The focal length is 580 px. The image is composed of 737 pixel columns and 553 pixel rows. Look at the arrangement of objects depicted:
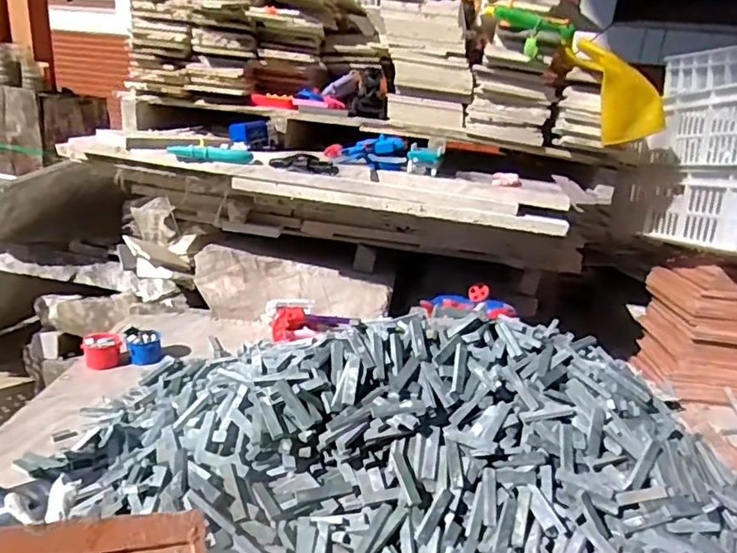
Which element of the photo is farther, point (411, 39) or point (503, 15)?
point (411, 39)

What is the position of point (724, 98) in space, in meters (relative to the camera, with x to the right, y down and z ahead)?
(0.612, -0.305, 1.006)

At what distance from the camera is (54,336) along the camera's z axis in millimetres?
1438

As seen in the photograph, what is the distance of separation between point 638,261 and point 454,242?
59.2 centimetres

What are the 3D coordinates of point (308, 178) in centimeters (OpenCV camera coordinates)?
(-10.6, -17.1, 102.5)

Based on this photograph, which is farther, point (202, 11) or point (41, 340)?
point (41, 340)

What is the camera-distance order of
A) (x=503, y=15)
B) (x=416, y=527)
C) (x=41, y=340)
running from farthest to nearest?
1. (x=41, y=340)
2. (x=503, y=15)
3. (x=416, y=527)

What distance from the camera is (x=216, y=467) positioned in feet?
2.087

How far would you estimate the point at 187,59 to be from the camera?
3.801 ft

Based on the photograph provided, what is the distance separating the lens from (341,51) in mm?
1204

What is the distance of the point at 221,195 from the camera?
1.136 m

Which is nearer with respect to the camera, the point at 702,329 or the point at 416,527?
the point at 416,527

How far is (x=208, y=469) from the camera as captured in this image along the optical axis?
635mm

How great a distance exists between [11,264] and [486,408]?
1.309 m

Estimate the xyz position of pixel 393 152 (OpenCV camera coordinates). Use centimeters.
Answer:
(4.7, -23.2, 109.5)

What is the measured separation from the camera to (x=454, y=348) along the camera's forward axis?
71.5 centimetres

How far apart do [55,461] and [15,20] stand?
1.907 m

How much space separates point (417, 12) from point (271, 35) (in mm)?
305

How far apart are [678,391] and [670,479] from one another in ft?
1.968

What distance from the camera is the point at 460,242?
1225 mm

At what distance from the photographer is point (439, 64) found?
1072mm

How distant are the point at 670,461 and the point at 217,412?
54.5 centimetres

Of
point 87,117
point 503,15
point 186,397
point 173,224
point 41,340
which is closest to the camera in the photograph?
point 186,397
